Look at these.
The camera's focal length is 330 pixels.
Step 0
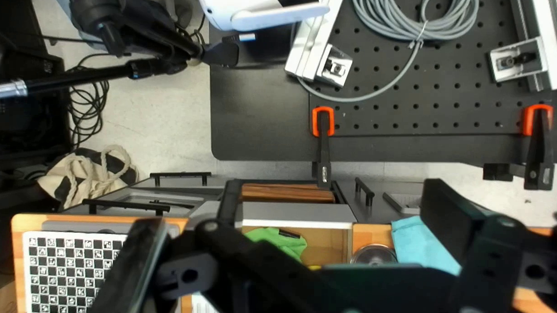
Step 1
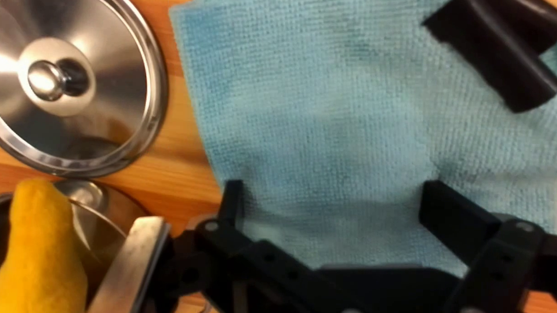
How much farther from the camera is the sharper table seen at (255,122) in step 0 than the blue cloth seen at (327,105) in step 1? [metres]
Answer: 0.340 meters
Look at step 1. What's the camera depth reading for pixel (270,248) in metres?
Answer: 0.094 meters
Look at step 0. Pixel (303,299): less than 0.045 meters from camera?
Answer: no
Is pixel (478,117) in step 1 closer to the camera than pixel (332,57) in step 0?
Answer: yes
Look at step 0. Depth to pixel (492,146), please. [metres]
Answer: 0.458 meters
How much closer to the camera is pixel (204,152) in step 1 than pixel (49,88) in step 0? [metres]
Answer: 0.204 meters
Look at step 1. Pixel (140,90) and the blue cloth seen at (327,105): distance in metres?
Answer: 0.088 meters
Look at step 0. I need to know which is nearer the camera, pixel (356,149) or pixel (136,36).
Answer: pixel (136,36)
